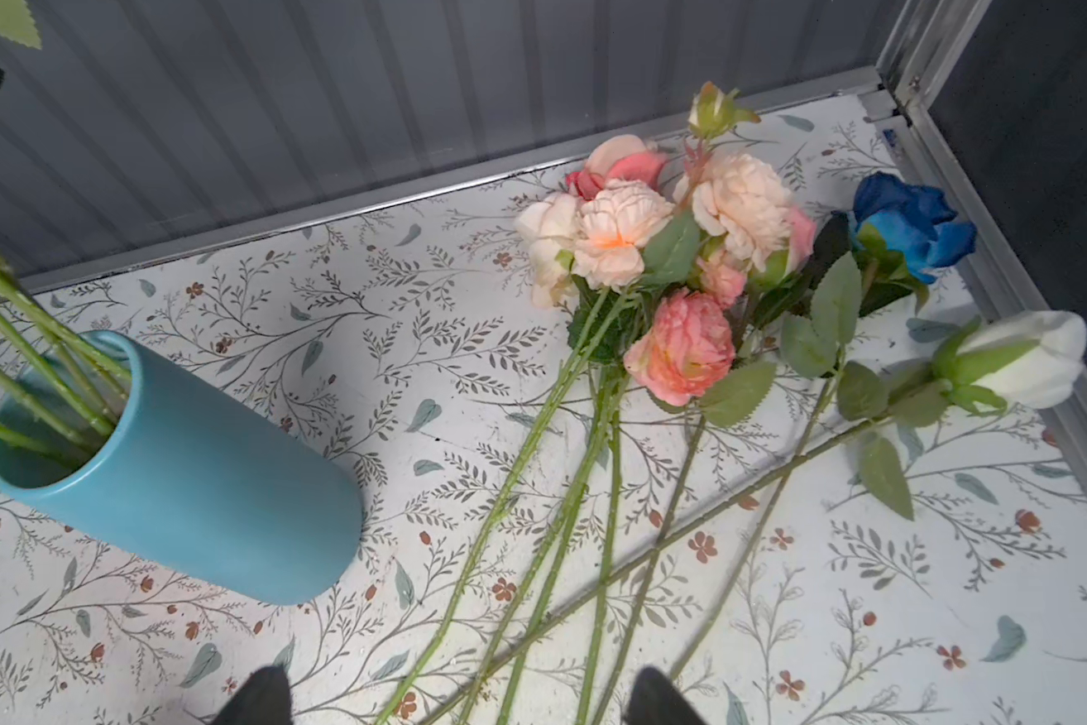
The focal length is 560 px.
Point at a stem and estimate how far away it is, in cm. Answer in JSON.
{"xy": [3, 433], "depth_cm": 22.1}
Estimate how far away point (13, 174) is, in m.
0.50
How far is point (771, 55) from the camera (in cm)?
45.6
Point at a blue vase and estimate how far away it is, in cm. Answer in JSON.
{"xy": [202, 488], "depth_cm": 25.0}
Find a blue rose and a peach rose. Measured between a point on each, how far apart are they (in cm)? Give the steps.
Blue rose: pixel (902, 209), depth: about 34.6 cm
Peach rose: pixel (682, 357), depth: about 34.5 cm
Difference across the image: about 16.3 cm
Depth difference = 34.6 - 34.5 = 0.1 cm
Distance = sqrt(difference across the image^2 + depth difference^2) = sqrt(16.3^2 + 0.1^2) = 16.3 cm
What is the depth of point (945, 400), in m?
0.34
